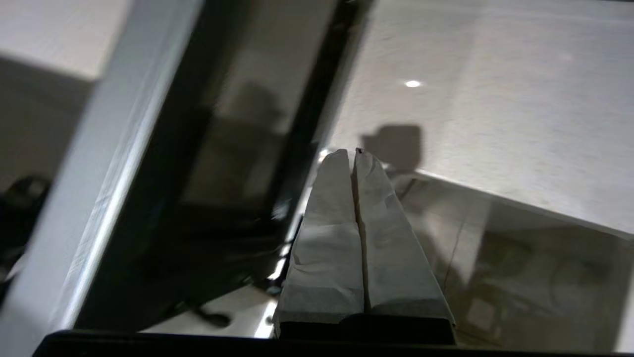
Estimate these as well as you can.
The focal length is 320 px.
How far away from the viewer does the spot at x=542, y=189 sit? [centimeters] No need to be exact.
35 centimeters

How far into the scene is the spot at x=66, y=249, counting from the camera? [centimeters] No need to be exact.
12 centimeters

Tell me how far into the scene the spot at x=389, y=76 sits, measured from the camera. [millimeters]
401 millimeters

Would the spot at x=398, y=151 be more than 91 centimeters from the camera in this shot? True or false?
false

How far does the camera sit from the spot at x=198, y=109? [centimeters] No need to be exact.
15 centimeters

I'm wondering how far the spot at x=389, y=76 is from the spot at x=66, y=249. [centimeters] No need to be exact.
37 centimeters

